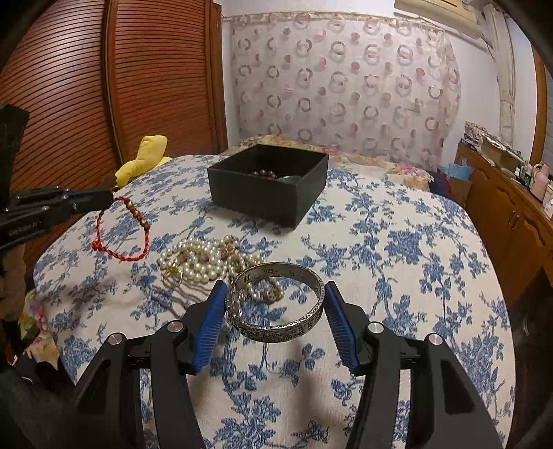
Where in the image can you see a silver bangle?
(277, 328)

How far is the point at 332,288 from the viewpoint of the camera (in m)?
0.11

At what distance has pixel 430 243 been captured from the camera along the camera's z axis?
0.22 m

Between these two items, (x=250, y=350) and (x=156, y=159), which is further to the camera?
(x=156, y=159)

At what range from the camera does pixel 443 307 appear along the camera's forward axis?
0.492 ft

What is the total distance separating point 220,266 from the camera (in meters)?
0.20

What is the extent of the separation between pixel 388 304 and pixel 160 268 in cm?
22.8

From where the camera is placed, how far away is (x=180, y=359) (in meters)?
0.06

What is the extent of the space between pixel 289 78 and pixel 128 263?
216.5 cm

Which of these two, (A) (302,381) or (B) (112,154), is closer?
(A) (302,381)

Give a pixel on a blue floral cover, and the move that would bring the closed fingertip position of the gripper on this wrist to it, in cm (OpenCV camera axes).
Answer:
(397,263), offset (13.1, -0.4, 7.2)

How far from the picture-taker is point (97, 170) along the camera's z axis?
0.64m

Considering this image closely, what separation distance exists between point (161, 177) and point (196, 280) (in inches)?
12.37

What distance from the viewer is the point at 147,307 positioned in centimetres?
16.5

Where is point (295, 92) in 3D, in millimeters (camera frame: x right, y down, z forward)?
(196, -1385, 1762)

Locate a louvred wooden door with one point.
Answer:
(104, 86)

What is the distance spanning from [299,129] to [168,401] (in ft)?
7.41

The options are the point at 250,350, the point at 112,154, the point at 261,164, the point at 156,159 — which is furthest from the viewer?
the point at 112,154

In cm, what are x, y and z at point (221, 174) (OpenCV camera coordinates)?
(-6.8, -7.3, 25.4)

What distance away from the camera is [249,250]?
22.4 cm
